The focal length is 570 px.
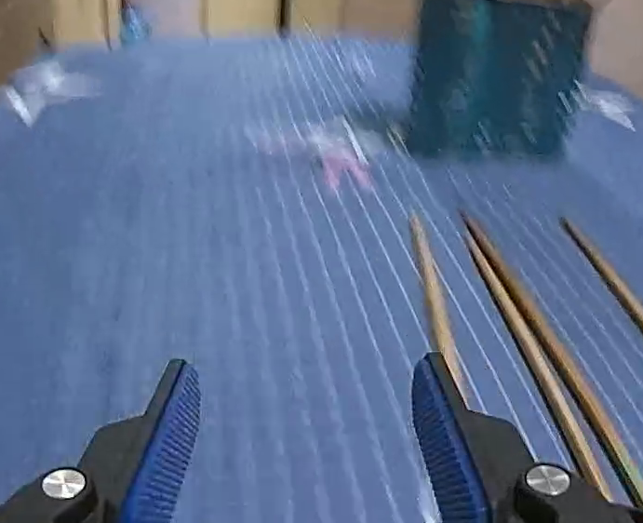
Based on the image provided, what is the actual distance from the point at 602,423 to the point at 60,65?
65.0cm

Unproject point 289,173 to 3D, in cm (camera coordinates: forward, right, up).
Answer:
(40.7, -2.3, 6.3)

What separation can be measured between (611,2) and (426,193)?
1323mm

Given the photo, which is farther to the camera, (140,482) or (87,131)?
(87,131)

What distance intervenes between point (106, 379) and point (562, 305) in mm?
242

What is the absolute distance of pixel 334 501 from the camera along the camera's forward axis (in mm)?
202

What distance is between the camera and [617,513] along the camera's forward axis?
7.3 cm

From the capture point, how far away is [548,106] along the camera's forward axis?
415 millimetres

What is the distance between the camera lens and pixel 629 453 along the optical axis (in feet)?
0.72

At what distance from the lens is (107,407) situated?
0.23 m

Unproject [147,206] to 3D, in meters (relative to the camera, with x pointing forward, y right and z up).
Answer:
(0.360, -0.113, 0.036)

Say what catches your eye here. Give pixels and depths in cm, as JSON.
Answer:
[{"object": "holder", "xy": [500, 77], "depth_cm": 39.4}, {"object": "chopsticks", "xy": [528, 329], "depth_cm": 28.2}]

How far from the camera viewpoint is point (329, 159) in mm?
429

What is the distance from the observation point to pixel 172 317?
27.7cm

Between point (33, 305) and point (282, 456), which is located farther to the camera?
point (33, 305)

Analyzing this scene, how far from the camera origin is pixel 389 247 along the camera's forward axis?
339 millimetres

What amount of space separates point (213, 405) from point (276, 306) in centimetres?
7.1

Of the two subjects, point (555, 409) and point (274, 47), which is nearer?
point (555, 409)
